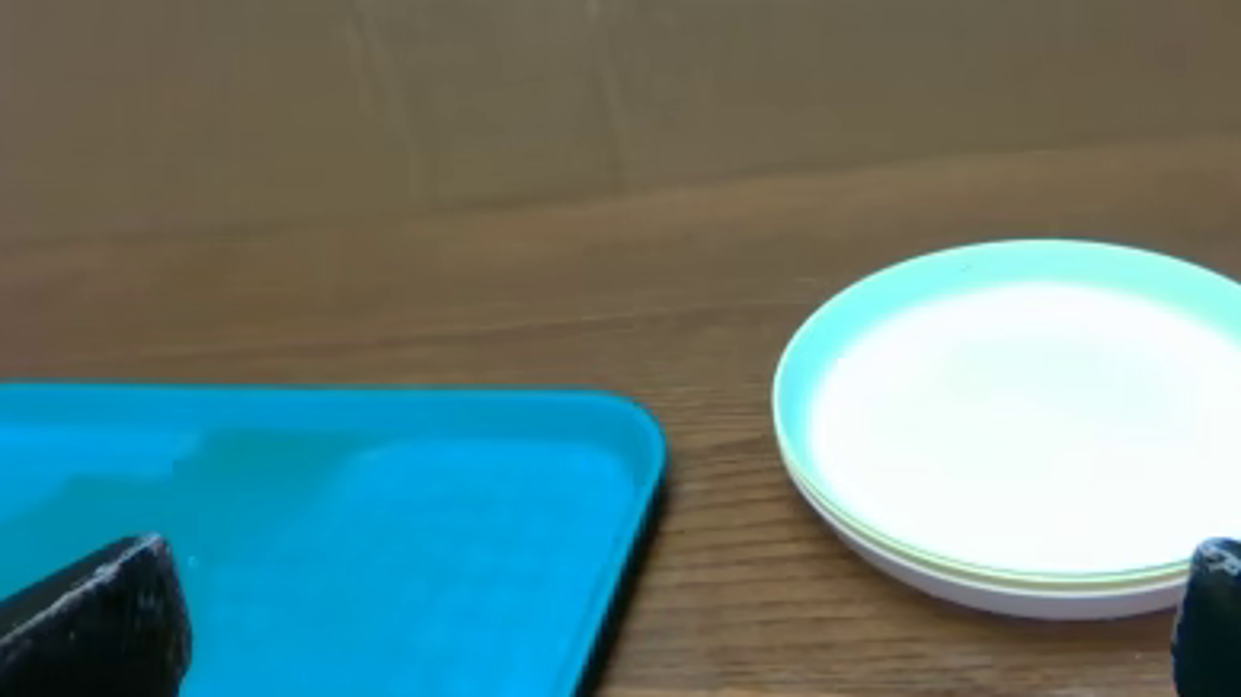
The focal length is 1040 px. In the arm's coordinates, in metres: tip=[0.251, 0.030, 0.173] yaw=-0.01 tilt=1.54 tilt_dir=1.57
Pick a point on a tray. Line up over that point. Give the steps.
Tray: at (209, 570)
Where the gripper would land: below the picture
Offset right in the picture ≈ -0.214 m
Offset up in the picture ≈ 0.220 m
Picture right, in the arm's axes = (cos(yaw), sin(yaw)) = (cos(-0.01), sin(-0.01)) = (1.000, -0.010)
Picture up, in the arm's axes = (-sin(yaw), cos(yaw)) = (0.010, 1.000)
Move = offset right × picture right + offset up × picture up = -0.214 × (1.000, -0.010) + 0.220 × (0.010, 1.000) = (-0.212, 0.222) m
New position = tip + move = (0.251, 0.030) + (-0.212, 0.222) = (0.039, 0.252) m
Distance to move = √((-0.212)² + 0.222²) = 0.307 m
Lined up before moving (within 0.02 m)? 0.307 ≥ 0.02, so no
